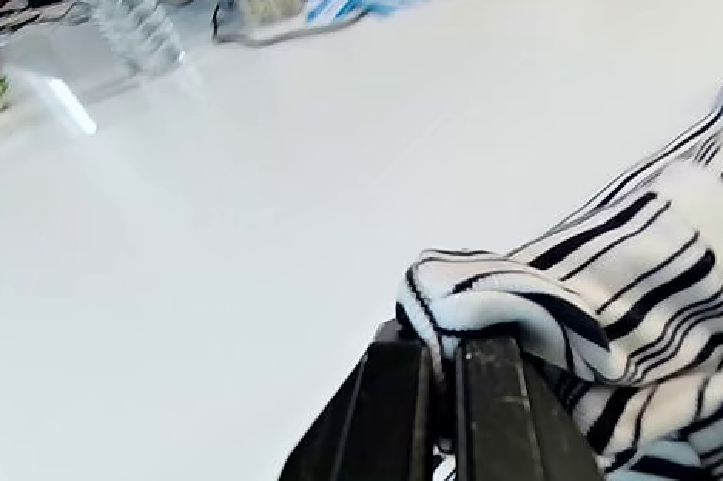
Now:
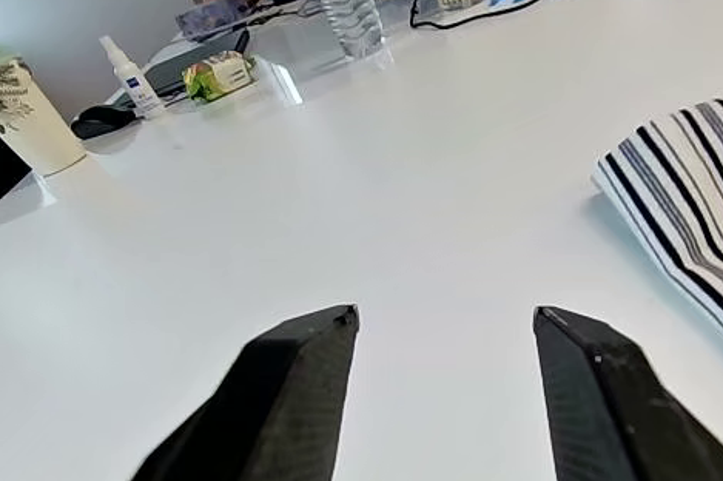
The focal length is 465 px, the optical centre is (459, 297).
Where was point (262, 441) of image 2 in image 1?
on the gripper
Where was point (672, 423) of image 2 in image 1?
on the gripper
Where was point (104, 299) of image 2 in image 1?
out of view
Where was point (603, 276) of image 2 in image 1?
hidden
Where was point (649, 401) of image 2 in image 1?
on the gripper
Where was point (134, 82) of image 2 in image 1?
out of view
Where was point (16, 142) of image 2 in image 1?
out of view
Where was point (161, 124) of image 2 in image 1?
out of view
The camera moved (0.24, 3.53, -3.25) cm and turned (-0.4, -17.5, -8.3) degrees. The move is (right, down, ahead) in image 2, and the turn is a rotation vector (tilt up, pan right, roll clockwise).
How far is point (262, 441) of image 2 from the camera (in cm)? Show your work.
In image 1: it moves with the camera, so can't triangulate
Depth by eye: about 5.9 cm
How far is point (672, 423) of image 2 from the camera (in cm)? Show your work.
In image 1: it moves with the camera, so can't triangulate
Depth by eye: about 6.1 cm
